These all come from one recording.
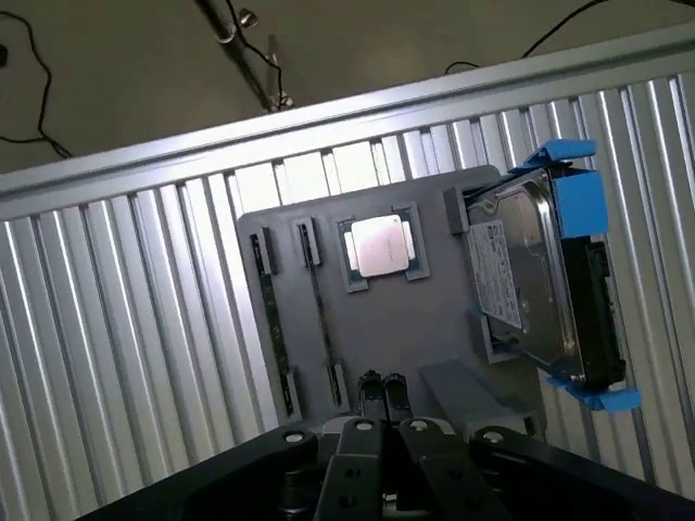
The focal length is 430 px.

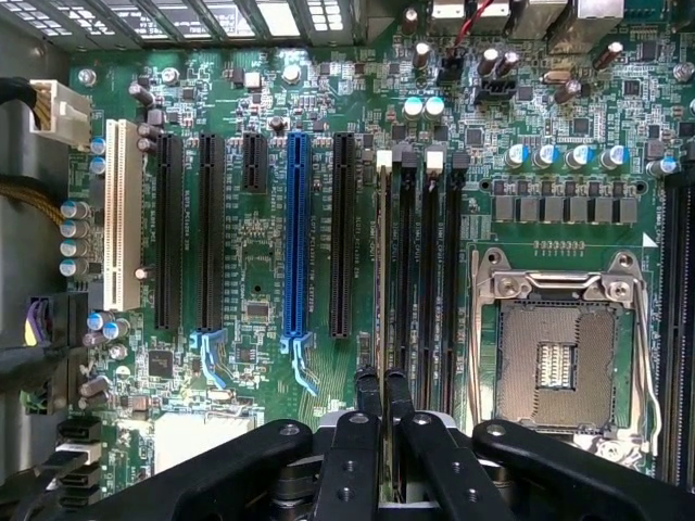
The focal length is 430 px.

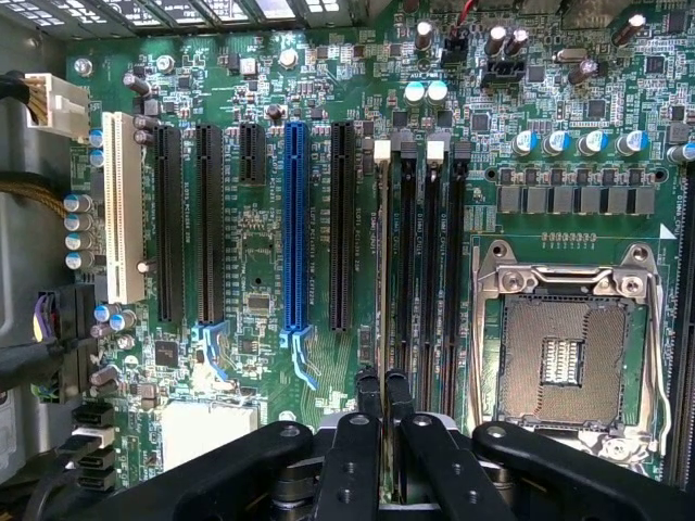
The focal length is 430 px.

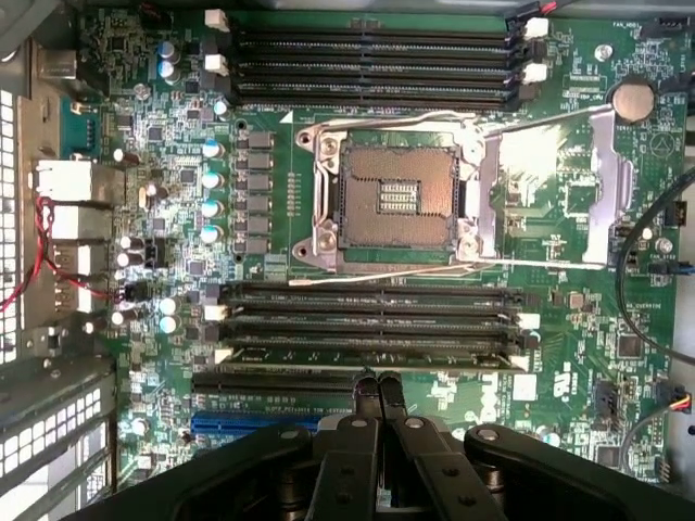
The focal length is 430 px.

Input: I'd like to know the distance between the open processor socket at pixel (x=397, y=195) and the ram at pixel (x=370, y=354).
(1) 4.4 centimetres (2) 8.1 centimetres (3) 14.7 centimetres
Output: 2
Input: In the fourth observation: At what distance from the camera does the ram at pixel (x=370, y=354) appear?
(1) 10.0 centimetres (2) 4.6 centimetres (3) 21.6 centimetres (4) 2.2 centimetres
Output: 3
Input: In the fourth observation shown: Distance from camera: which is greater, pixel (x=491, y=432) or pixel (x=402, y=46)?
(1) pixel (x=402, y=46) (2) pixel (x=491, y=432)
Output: 1
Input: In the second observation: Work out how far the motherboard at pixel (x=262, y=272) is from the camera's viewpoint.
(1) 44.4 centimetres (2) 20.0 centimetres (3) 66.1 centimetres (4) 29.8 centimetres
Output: 2
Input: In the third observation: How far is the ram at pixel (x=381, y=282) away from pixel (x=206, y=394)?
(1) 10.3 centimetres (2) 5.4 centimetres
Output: 1
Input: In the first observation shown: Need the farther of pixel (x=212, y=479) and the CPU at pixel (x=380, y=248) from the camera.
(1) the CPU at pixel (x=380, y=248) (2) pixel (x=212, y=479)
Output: 1
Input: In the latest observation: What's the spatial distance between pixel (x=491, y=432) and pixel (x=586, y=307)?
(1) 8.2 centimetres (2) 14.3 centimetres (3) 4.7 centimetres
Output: 2
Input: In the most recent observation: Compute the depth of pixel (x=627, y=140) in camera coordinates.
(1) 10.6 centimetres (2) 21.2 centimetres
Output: 2
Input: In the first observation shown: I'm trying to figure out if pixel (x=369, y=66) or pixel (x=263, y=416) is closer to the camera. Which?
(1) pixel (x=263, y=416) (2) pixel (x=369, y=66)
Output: 1
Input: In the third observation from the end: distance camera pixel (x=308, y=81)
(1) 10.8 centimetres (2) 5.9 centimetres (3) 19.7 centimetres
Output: 3
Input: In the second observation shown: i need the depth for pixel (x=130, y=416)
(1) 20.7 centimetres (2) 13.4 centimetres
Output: 1
